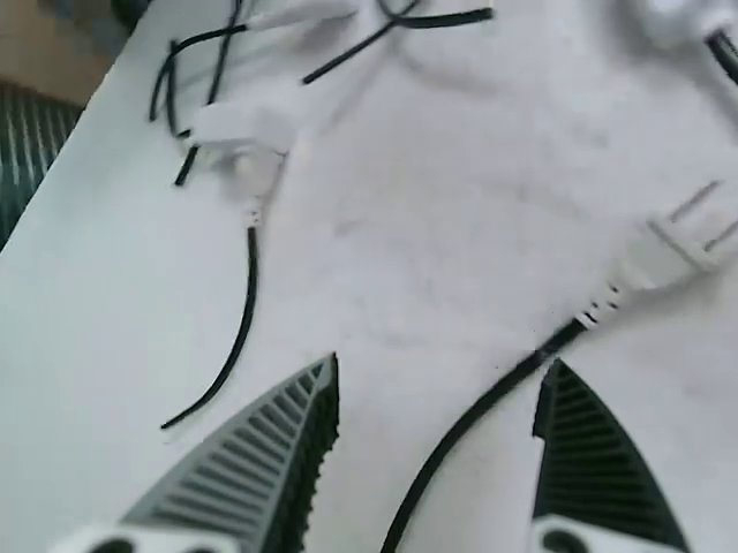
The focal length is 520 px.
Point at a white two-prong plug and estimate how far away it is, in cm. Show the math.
Location: (664, 258)
Edges: (639, 235), (670, 287)
Apparent size = √((670 - 639)² + (287 - 235)²) = 61 px
True size ≈ 1.7 cm
Depth = focal length × true size / apparent size = 520 × 1.7 / 61 = 14.5 cm
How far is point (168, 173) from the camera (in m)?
0.289
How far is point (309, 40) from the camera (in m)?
0.238
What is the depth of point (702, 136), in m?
0.149
